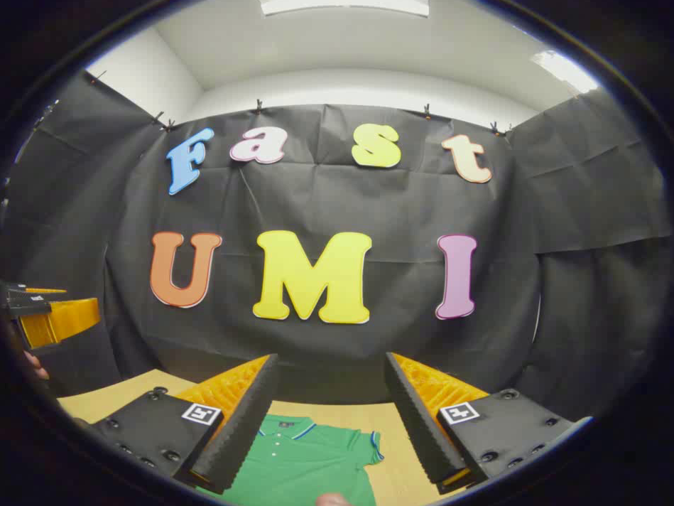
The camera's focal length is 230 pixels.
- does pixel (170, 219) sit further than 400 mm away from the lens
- yes
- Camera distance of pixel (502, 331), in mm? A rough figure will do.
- 619 mm
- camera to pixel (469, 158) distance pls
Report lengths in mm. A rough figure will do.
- 796 mm
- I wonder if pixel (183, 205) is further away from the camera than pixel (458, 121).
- no
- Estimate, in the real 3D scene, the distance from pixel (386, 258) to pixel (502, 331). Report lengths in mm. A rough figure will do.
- 553 mm
